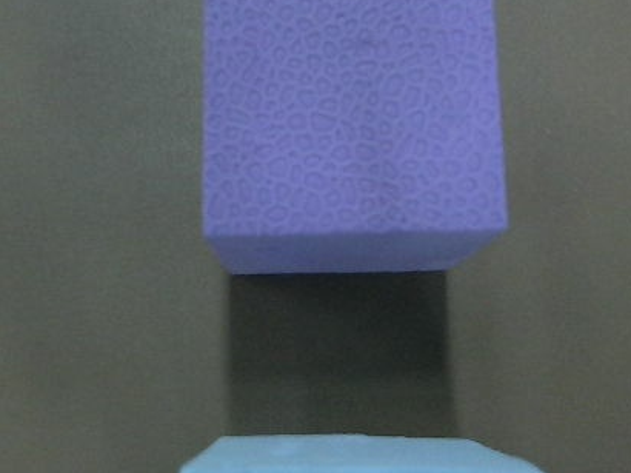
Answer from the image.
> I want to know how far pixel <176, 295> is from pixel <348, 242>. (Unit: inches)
2.6in
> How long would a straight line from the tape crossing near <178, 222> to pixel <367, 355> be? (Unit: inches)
Tape crossing not found
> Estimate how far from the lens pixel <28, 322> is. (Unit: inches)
7.6in
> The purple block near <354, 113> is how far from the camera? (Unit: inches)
5.7in
